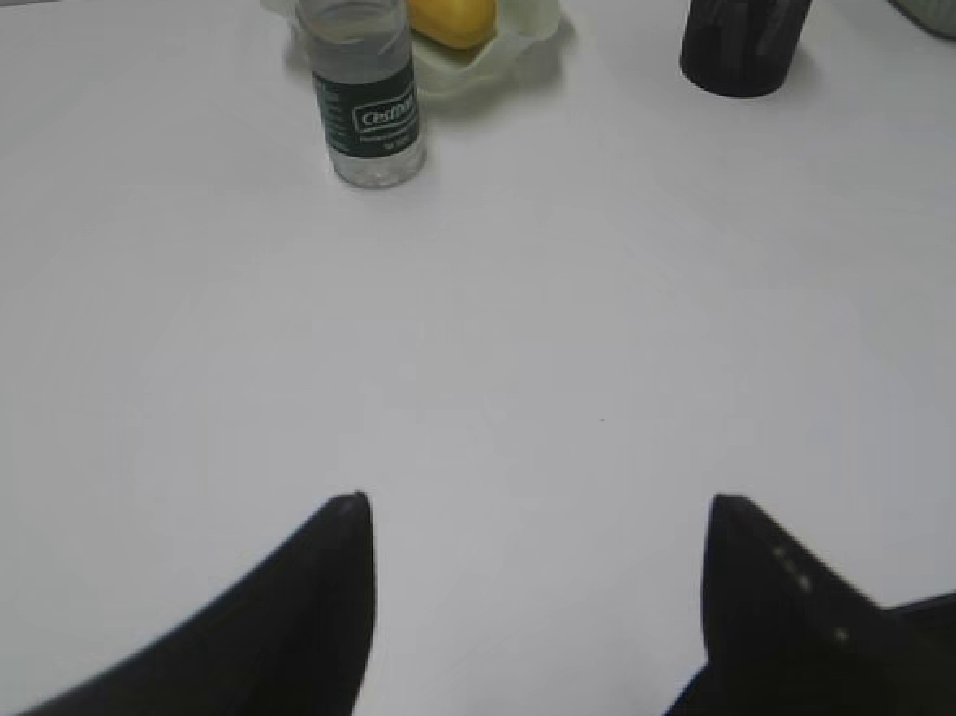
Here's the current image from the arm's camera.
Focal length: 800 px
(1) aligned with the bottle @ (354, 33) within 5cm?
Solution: no
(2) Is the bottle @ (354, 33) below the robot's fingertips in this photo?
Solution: no
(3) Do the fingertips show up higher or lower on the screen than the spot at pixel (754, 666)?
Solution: higher
